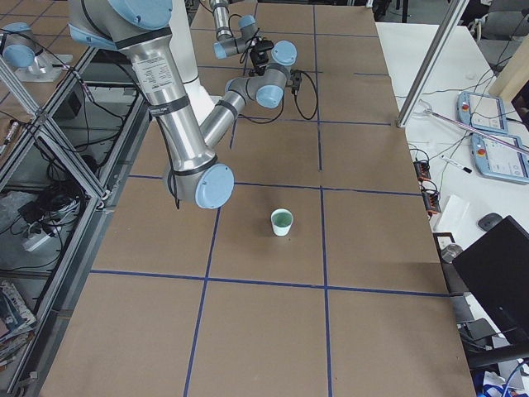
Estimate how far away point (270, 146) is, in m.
1.37
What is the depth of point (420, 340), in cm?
91.6
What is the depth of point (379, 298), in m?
0.98
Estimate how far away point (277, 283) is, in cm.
101.3
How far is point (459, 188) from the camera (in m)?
1.36
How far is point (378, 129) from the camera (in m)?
1.44
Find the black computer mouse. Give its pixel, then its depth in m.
(489, 220), 1.224 m
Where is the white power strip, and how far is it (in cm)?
(30, 241), 186.7 cm
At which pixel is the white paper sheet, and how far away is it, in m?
(452, 218), 1.262 m
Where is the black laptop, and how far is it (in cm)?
(495, 268), 82.7 cm
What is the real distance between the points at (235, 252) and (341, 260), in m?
0.37
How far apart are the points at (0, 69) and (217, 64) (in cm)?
98.9
